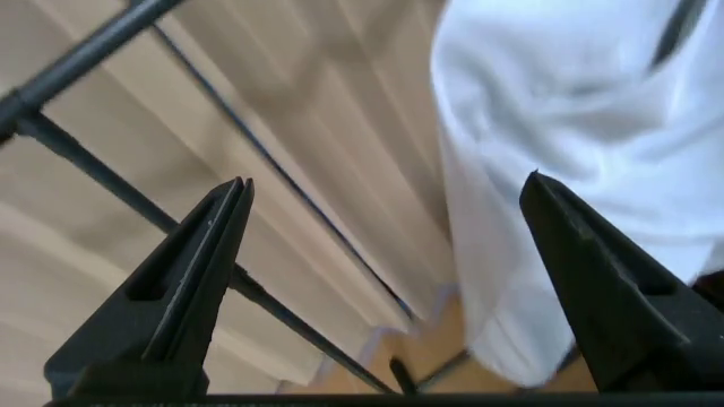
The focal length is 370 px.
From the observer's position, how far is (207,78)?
0.614m

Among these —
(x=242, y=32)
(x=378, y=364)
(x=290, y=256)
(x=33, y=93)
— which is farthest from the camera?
(x=378, y=364)

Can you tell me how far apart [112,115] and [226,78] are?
0.191 metres

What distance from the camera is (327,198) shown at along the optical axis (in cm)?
82.3

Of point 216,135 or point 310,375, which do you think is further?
point 310,375

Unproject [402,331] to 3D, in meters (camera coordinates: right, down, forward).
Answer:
(0.155, 0.428, 1.226)

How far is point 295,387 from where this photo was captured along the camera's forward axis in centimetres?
122.6

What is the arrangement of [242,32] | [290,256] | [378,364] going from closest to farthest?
[242,32], [290,256], [378,364]

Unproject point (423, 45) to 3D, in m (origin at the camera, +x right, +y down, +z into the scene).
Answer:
(0.134, -0.316, 0.719)

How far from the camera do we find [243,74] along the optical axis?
62.2 cm

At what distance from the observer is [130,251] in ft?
2.379

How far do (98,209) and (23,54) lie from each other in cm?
26.6

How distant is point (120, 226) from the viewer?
2.254 ft

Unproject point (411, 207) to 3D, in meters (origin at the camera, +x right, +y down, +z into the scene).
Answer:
(0.139, 0.007, 0.924)

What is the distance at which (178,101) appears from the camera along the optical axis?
0.638 metres

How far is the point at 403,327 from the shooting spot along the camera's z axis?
1215mm

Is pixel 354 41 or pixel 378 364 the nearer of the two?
pixel 354 41

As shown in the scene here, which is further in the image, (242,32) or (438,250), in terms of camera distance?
(438,250)

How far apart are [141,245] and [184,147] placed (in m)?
0.230

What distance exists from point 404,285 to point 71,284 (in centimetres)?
80.1

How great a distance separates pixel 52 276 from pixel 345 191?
0.597 meters

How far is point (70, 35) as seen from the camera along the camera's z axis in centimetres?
51.8

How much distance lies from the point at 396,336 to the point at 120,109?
3.336 feet
